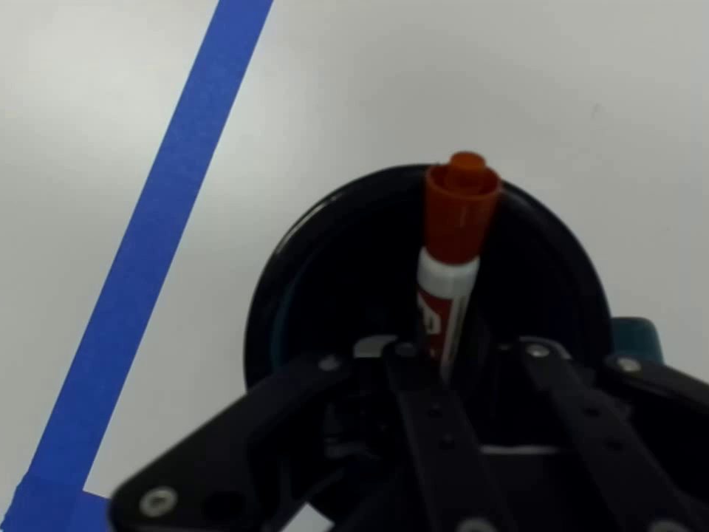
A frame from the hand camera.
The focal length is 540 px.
Question: How far off is the marker from whoever took this picture in cm? Just the number.
Answer: 14.1

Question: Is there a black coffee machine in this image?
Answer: No

